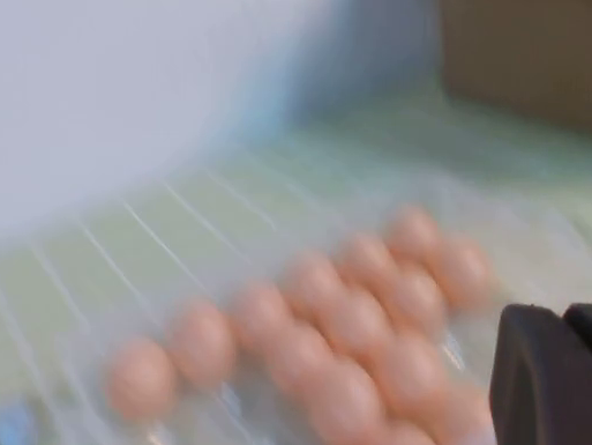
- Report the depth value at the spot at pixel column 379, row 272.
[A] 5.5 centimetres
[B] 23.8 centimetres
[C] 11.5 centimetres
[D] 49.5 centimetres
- D
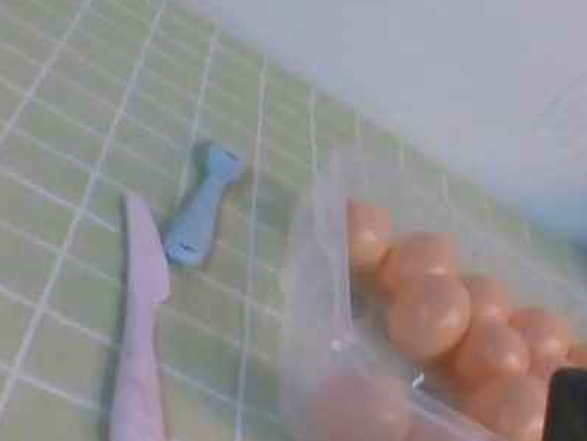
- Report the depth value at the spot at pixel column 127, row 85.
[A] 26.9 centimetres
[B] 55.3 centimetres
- B
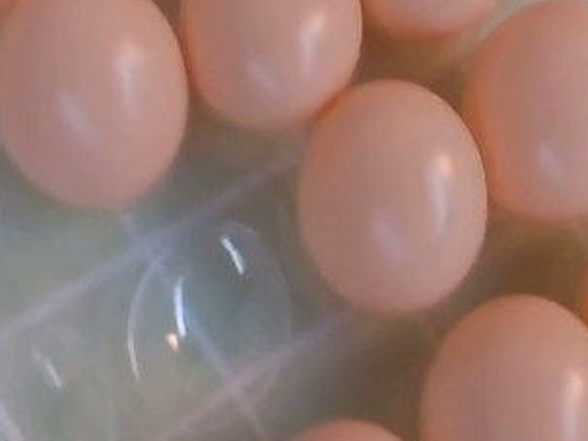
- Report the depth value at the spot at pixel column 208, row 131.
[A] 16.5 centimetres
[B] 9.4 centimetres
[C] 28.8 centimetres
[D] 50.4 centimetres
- C
